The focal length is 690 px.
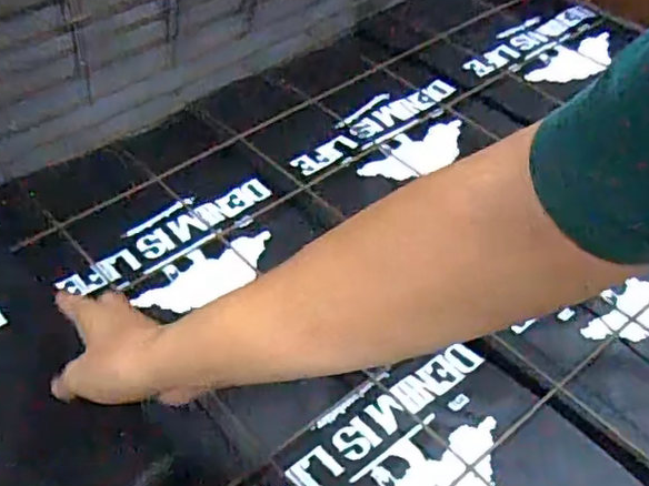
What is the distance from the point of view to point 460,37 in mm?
901

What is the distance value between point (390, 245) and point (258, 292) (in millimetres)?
92

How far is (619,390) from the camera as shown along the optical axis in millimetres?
527

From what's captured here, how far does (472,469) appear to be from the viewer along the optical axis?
0.47 meters

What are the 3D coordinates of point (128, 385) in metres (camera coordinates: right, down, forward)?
(-0.120, 0.089, 0.420)

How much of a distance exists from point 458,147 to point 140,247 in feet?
1.16

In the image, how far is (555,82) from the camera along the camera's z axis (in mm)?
840

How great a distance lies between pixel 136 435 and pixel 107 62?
16.41 inches

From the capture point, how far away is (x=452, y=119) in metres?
0.79

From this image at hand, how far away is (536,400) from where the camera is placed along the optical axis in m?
0.52

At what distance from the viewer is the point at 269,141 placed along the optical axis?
75.0 centimetres

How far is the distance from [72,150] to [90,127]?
0.03m

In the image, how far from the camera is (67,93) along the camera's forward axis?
74.0 centimetres

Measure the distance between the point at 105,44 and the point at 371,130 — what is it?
11.36 inches

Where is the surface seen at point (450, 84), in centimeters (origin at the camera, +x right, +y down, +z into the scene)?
(14.9, -18.1, 84.1)

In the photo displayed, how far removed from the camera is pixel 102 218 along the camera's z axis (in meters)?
0.67

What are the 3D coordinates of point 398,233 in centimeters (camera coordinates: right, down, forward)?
(3.4, -0.3, 32.4)

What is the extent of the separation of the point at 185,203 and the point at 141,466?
0.951 feet
